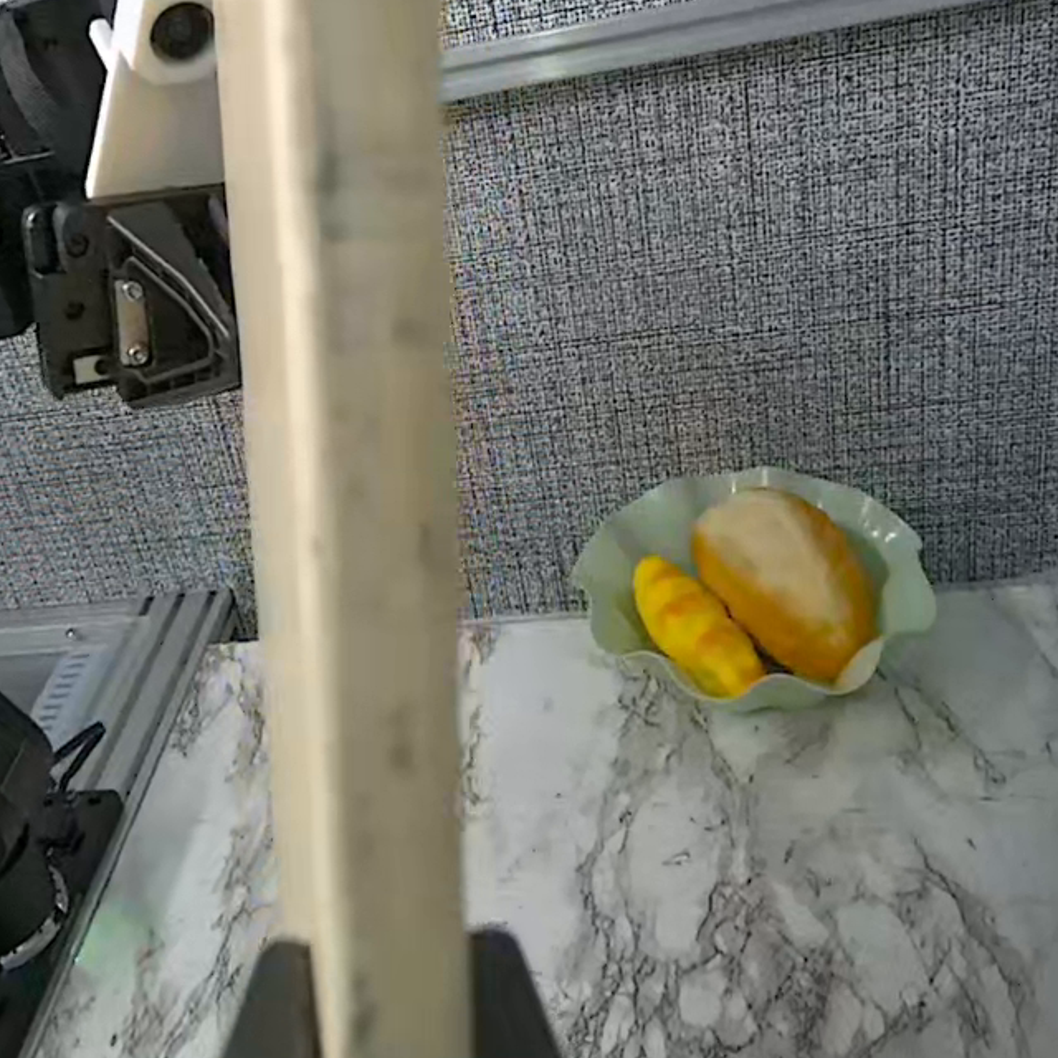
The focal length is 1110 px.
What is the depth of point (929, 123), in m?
0.710
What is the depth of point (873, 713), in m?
0.719
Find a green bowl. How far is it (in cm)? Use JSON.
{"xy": [658, 521], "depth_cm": 83.4}
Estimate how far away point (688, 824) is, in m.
0.679
